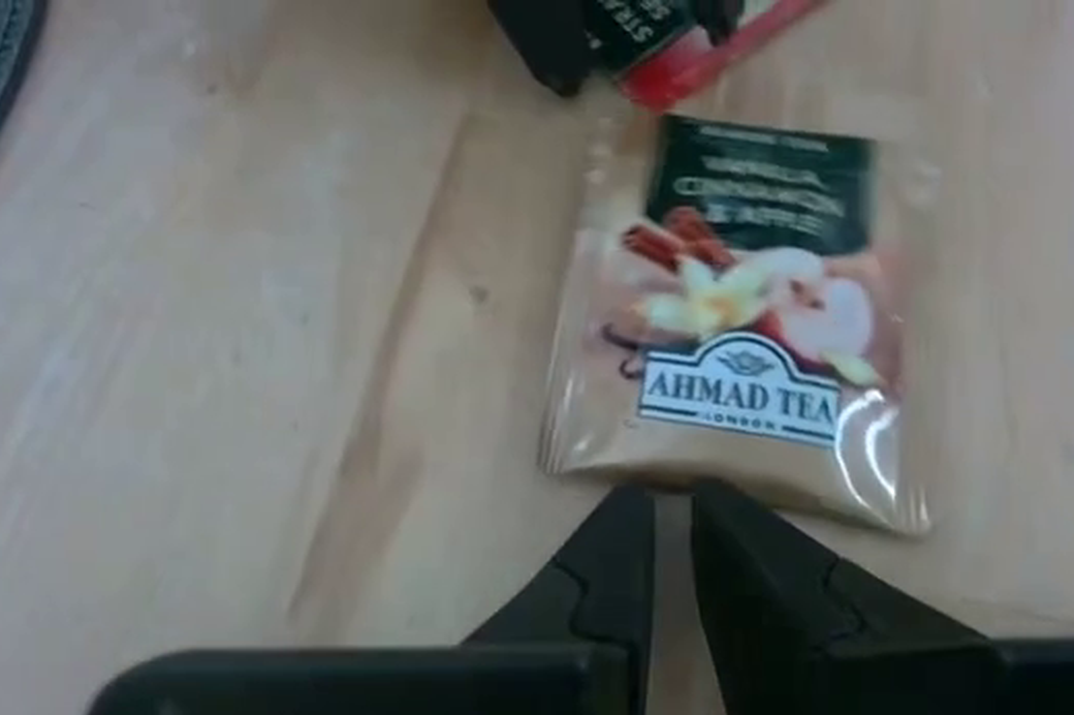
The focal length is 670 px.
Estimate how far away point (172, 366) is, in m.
0.122
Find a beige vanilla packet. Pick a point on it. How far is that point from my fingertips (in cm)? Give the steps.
Where the fingertips would meet: at (664, 496), depth ≈ 11.0 cm
Beige vanilla packet: at (728, 350), depth ≈ 11.9 cm
Ahead = object depth − fingertip depth = 11.9 − 11.0 = 0.9 cm
Right of the fingertips ≈ 1.2 cm
Down from the fingertips ≈ -2.4 cm
Distance = √(ahead² + right² + down²) = √(0.9² + 1.2² + (-2.4)²) = 2.8 cm
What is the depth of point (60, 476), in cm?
11.5
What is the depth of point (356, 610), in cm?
10.7
